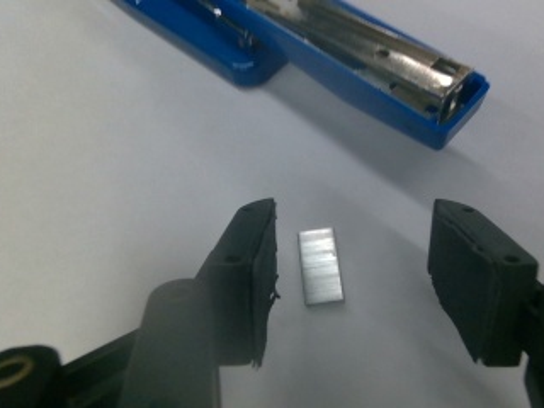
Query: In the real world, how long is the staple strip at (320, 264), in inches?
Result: Around 1.0 inches.
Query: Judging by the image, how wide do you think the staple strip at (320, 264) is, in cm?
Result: Around 1.2 centimetres.
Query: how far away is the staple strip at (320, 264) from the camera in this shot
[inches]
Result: Around 4.8 inches.
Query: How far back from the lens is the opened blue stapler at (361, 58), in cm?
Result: Around 11.5 centimetres.
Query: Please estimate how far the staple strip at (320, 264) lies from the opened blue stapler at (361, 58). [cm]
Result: Around 6.7 centimetres.
